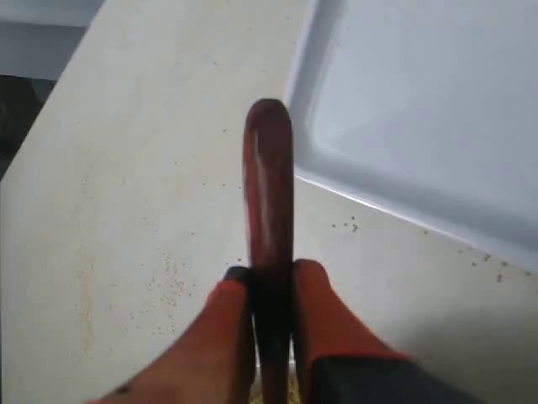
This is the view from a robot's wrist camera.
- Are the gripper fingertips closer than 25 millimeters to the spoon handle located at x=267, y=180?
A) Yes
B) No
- B) No
